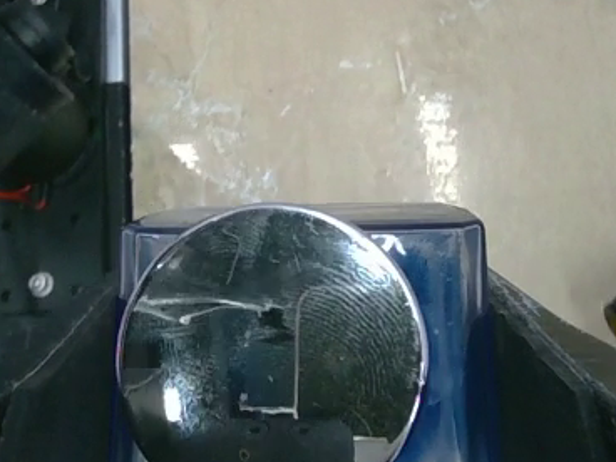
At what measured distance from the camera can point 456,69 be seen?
415 mm

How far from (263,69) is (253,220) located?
338 mm

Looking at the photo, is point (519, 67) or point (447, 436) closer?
point (447, 436)

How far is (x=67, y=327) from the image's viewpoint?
109 mm

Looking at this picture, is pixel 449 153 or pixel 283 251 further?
pixel 449 153

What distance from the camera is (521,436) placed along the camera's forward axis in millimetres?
100

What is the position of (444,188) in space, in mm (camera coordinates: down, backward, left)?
(-24, -404, -76)

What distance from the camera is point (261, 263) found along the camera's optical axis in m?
0.101

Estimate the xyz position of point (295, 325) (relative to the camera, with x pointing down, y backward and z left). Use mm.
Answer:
(13, -98, 2)

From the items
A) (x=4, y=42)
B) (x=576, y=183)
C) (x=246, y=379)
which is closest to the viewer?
(x=246, y=379)

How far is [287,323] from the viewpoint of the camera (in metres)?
0.099

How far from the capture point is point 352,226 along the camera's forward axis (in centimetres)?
10.0

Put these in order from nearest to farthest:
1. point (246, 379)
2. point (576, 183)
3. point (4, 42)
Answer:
point (246, 379)
point (4, 42)
point (576, 183)

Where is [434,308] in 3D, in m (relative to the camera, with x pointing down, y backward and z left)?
(0.012, -0.111, -0.019)

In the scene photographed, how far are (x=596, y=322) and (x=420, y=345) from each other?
1.055ft

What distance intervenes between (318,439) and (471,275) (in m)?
0.036

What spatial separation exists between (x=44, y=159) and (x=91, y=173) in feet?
0.118

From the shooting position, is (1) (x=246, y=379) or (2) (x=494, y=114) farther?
(2) (x=494, y=114)

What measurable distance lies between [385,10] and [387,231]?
34.1 centimetres

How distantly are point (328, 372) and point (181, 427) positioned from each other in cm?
2.1

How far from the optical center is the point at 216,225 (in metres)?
0.103

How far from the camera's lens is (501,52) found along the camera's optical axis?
414mm

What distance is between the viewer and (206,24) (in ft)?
1.428
